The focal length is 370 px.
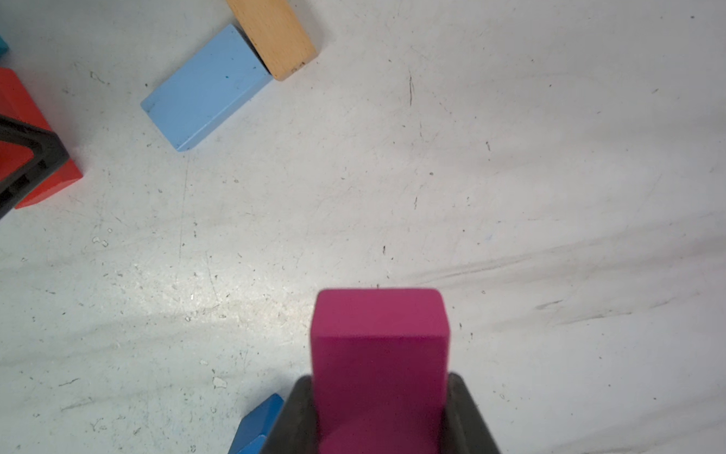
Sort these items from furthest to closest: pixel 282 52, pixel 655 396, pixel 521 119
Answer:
pixel 655 396 → pixel 521 119 → pixel 282 52

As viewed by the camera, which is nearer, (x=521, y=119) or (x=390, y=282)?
(x=521, y=119)

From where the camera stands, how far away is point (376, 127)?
0.646ft

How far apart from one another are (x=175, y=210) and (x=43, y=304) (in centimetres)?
9.4

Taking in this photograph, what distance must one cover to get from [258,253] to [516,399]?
0.183 m

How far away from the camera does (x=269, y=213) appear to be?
8.27 inches

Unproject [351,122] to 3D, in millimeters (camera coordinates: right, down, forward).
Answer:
(-6, -54, 197)

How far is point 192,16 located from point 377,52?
0.096 m

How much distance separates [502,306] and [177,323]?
194 millimetres

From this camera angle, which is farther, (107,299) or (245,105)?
(107,299)

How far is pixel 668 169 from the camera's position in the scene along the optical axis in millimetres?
201

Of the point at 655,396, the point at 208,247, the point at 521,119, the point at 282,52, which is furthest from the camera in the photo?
the point at 655,396

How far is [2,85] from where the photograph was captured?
18.2 centimetres

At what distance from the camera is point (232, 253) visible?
21.6 cm

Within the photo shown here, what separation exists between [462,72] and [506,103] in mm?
30

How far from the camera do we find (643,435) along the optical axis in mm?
247

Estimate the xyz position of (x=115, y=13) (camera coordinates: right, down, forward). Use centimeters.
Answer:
(-12.6, -10.2, 18.5)

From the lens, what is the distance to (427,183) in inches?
8.06

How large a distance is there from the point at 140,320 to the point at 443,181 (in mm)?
192

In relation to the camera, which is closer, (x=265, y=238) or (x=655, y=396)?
(x=265, y=238)

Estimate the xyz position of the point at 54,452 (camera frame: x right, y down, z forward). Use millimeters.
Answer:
(-189, 127, 250)

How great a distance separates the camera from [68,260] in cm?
21.8

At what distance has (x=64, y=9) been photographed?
184mm
